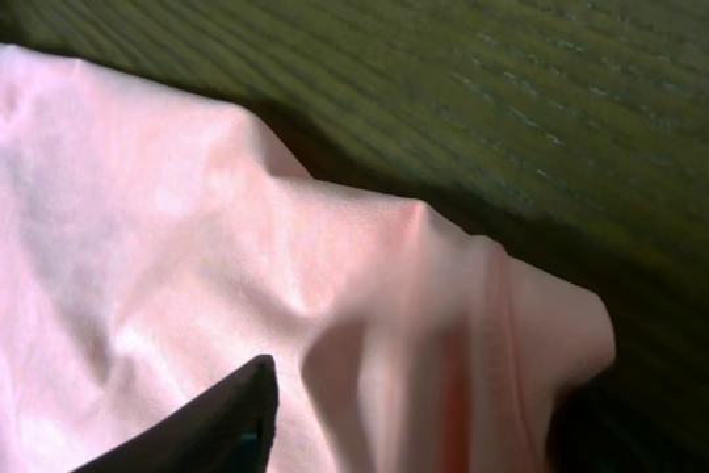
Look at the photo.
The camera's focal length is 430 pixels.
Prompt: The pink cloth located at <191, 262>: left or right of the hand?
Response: left

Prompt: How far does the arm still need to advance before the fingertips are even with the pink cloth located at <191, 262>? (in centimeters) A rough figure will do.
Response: ~4 centimeters

